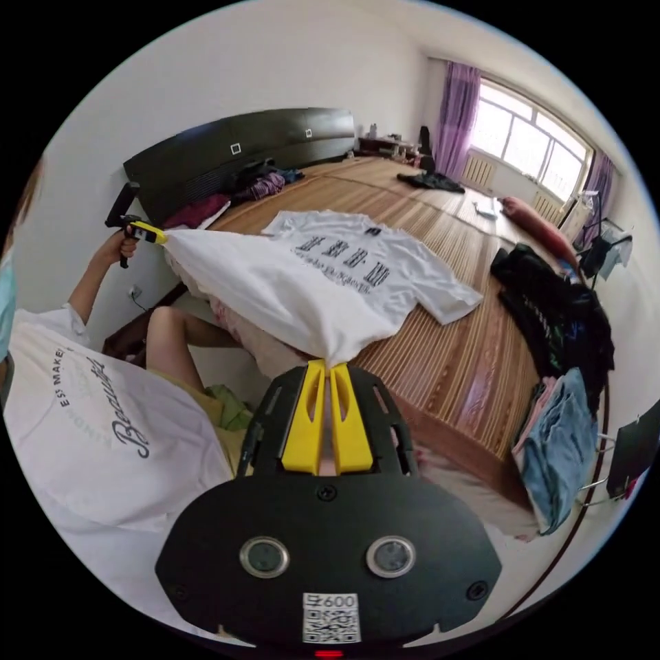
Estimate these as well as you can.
Judging from the image, how far is the point at (276, 202) from the point at (355, 229)? (in inches) Tell me briefly.
=> Roughly 18.8 in.
Judging from the image, how far is the point at (447, 470) from the point at (433, 451)? (in inches) Tell me briefly.
=> Roughly 1.9 in.
Judging from the image, how far is the point at (285, 194) from the point at (313, 198)? (in inches) Tell me briefly.
=> Roughly 7.0 in.
In this image, which is closer: the point at (355, 229) or the point at (313, 198)? Answer in a sentence.
=> That would be the point at (355, 229).
Please report the distance between the lens and the point at (447, 470). (in inches) Tell me briefly.
=> Close to 10.3 in.
